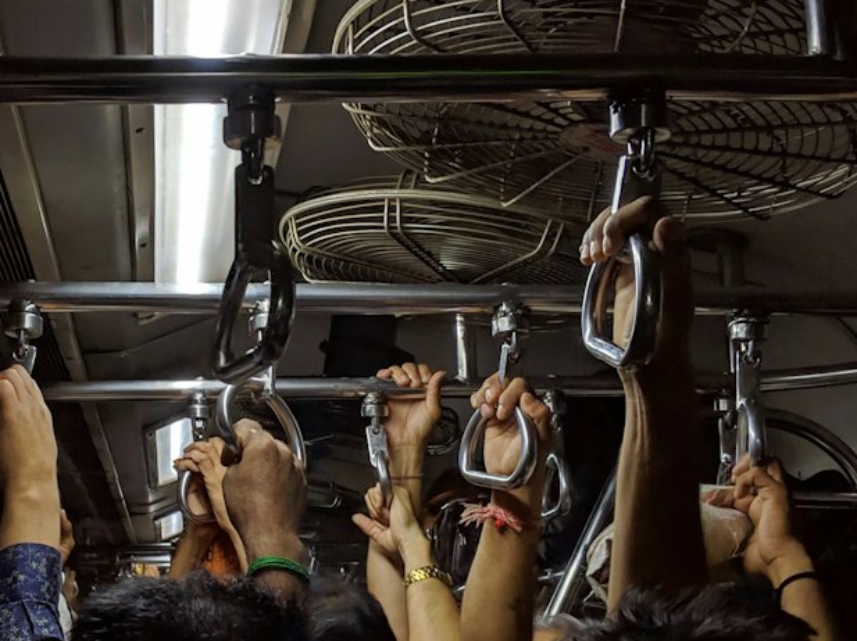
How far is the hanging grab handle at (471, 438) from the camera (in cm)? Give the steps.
Opposite edges: (500, 303), (498, 489)
Physical span: about 24.2 cm
Apparent span = sqrt((500 - 498)^2 + (489 - 303)^2) = 186 px
Focal length: about 1280 px
Distance from the camera = focal length * physical span / apparent span = 1280 * 24.2 / 186 = 166.5 cm
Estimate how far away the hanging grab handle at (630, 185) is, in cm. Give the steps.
Opposite edges: (645, 91), (614, 369)
Physical span: about 23.6 cm
Apparent span = sqrt((645 - 614)^2 + (369 - 91)^2) = 280 px
Distance from the camera = focal length * physical span / apparent span = 1280 * 23.6 / 280 = 107.9 cm
